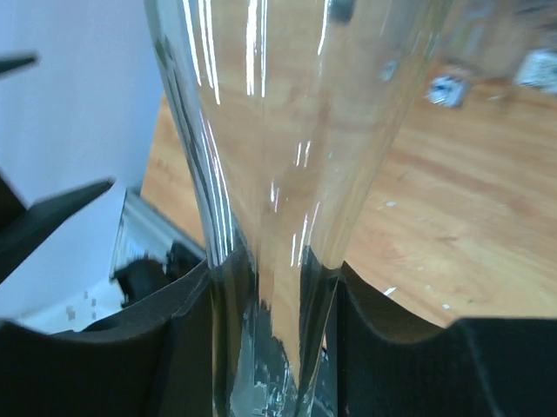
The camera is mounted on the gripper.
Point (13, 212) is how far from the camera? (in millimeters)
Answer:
About 287 millimeters
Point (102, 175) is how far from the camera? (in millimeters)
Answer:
About 781 millimeters
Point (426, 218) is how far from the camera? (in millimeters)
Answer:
About 404 millimeters
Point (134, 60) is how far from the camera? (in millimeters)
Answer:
About 723 millimeters
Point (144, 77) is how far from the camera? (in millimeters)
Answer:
About 749 millimeters
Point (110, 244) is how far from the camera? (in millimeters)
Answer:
About 865 millimeters
